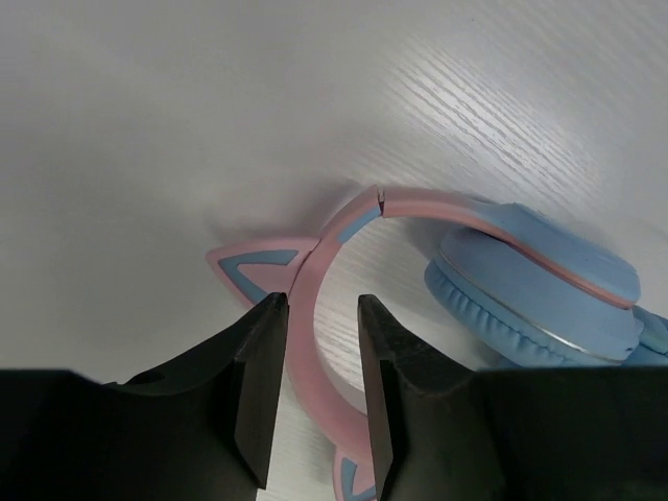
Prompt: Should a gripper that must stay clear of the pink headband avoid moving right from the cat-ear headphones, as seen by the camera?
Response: no

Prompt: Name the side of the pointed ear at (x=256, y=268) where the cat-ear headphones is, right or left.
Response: right

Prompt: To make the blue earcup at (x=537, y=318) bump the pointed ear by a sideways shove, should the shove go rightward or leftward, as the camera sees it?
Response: leftward

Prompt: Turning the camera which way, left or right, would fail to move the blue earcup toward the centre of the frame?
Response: left

